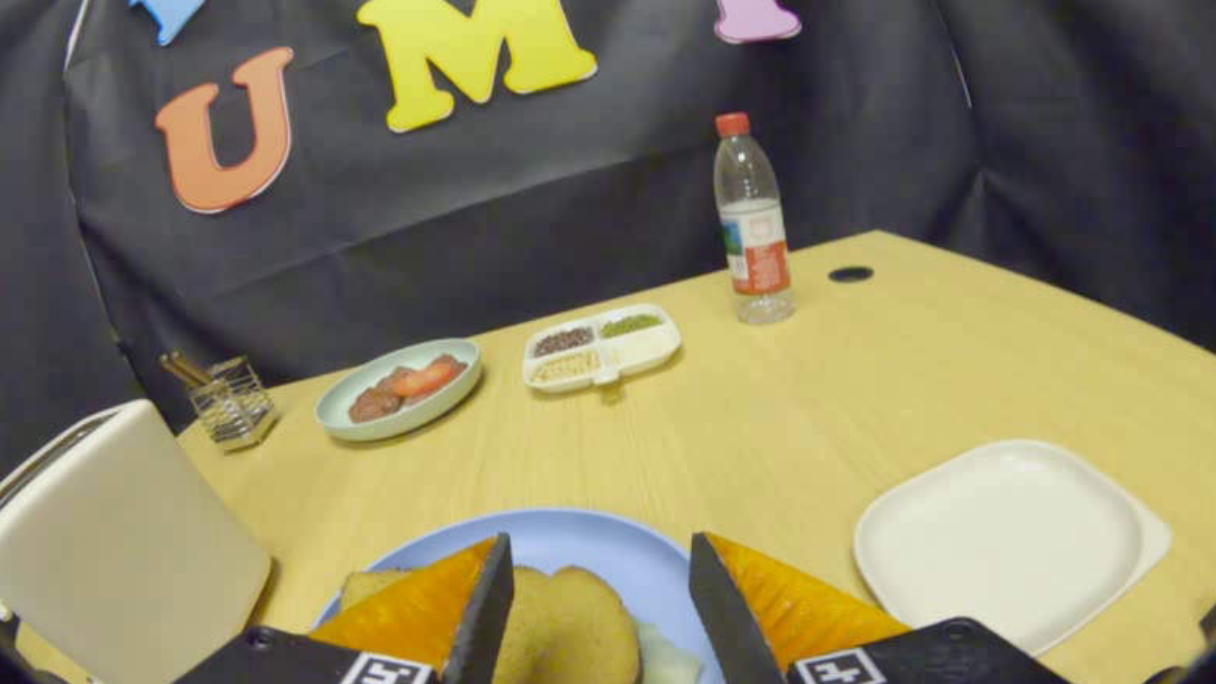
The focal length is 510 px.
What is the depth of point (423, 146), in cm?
75.1
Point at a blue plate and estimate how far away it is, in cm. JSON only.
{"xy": [600, 537], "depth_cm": 24.5}
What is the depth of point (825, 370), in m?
0.399
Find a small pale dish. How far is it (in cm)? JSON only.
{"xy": [399, 388], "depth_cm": 54.2}
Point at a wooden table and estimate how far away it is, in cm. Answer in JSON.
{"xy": [787, 435], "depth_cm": 32.9}
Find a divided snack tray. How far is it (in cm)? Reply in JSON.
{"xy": [603, 348], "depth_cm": 53.7}
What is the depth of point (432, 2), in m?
0.663
